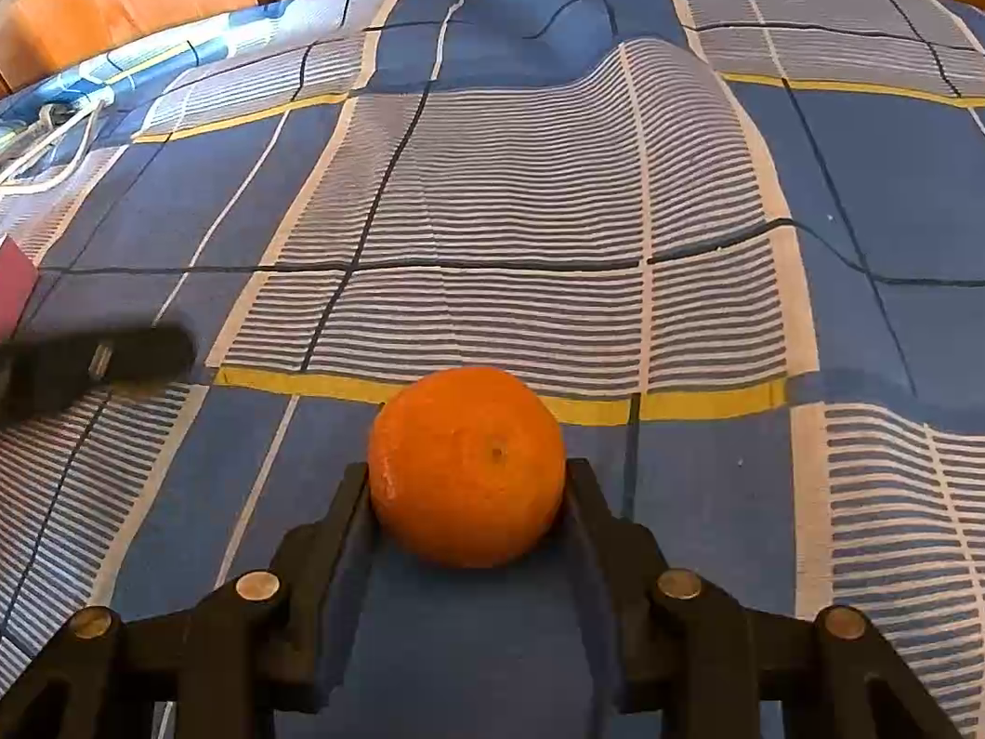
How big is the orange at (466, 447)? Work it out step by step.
Physical size ≈ 4.0 cm
Edge pixels: (466, 367), (466, 566)
Size in the image = 566 − 367 = 199 px
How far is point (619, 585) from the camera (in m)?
0.08
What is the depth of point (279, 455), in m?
0.14
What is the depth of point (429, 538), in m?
0.10
